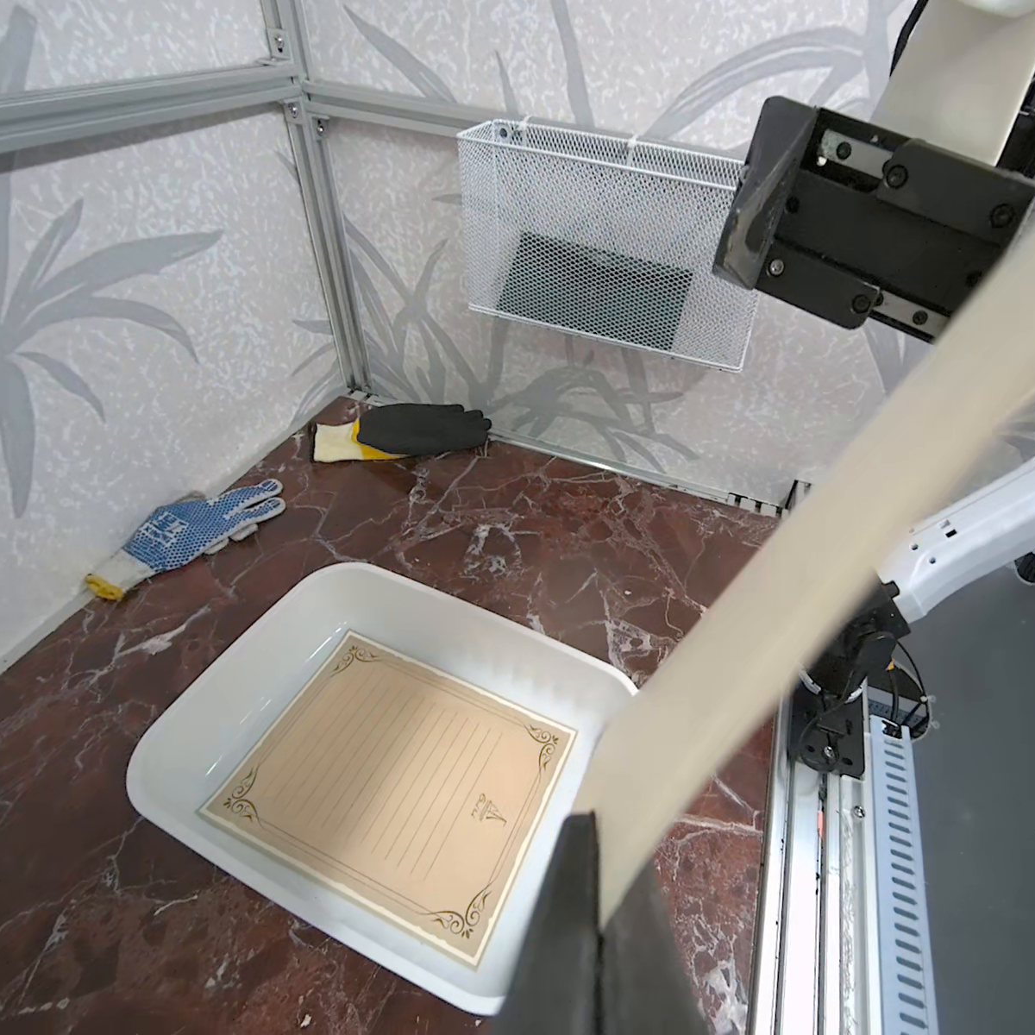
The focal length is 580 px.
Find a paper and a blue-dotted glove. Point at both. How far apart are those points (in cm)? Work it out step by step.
Paper: pixel (390, 788), depth ≈ 49.2 cm
Blue-dotted glove: pixel (194, 526), depth ≈ 66.6 cm
Gap in the image plane ≈ 35.4 cm
Depth gap = 66.6 - 49.2 = 17.4 cm
Distance = √(gap in the image plane² + depth gap²) = √(35.4² + 17.4²) = 39.4 cm
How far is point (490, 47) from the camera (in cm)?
65.5
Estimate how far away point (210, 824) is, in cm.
45.3
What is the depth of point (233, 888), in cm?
43.5
